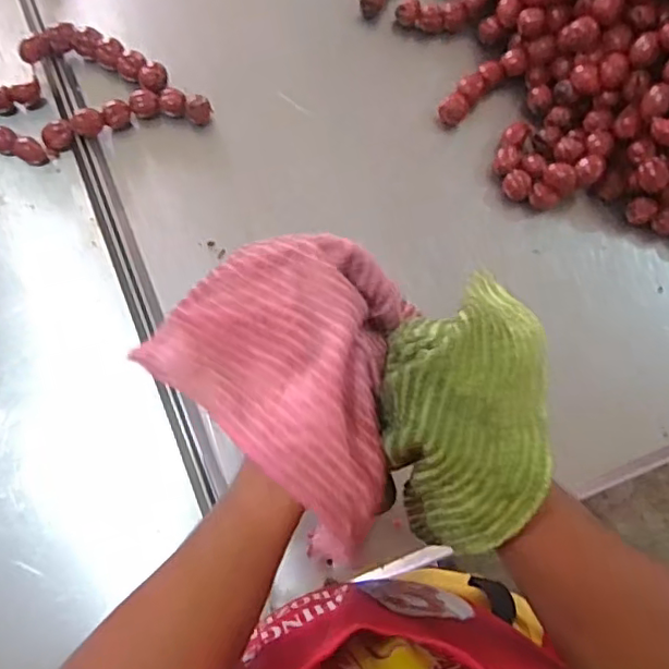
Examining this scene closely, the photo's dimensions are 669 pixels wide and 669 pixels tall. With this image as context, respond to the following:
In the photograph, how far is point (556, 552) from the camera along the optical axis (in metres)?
0.404

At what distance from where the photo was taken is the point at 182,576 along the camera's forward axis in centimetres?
37.9

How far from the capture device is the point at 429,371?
326mm

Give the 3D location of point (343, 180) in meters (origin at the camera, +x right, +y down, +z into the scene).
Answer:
(0.010, -0.208, 0.853)

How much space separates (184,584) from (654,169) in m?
0.720

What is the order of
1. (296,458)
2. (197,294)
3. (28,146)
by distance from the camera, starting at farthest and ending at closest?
(28,146) → (197,294) → (296,458)

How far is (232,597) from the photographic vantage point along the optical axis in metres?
0.379

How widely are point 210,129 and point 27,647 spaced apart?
659 mm

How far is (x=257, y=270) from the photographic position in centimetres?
36.3

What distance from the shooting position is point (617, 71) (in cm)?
78.0

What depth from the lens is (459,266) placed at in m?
0.792

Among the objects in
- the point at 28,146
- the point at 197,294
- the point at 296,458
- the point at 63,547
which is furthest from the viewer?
the point at 28,146

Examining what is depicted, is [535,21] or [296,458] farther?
[535,21]

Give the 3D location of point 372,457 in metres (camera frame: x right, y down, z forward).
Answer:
(0.020, 0.069, 0.352)

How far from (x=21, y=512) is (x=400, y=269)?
1.745ft

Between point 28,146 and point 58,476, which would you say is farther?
point 28,146

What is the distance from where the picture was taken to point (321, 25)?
2.928ft

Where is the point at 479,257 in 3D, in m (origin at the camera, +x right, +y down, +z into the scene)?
(0.180, -0.096, 0.802)

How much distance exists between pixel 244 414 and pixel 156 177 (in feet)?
1.821

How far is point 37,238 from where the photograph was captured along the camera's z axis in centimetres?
76.6

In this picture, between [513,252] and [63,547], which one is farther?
[513,252]

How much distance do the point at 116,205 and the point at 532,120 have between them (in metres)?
0.560

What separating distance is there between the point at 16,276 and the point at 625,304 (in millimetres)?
764
